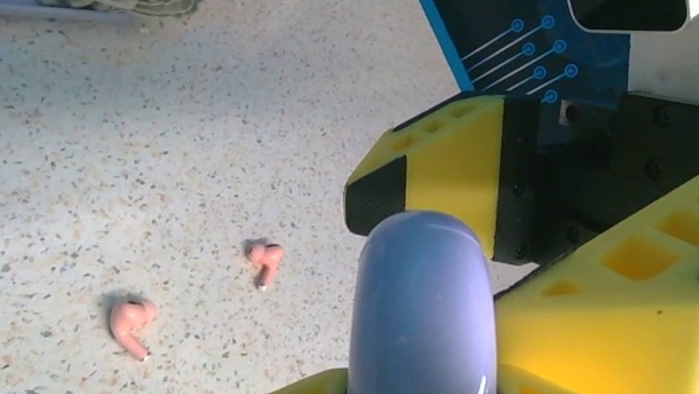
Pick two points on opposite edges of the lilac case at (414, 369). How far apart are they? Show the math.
True size ≈ 1.9 cm
Endpoints: (348, 369), (496, 369)
Size in the image = 496 - 348 = 148 px
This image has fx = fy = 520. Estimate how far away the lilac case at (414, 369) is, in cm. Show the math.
Distance from the camera = focal length · true size / size in the image = 520 · 1.9 / 148 = 6.7 cm
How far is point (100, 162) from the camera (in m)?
0.289
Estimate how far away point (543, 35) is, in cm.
71.1
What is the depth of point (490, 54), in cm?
75.4
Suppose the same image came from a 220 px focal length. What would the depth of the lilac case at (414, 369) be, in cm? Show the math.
Distance from the camera = focal length · true size / size in the image = 220 · 1.9 / 148 = 2.8 cm
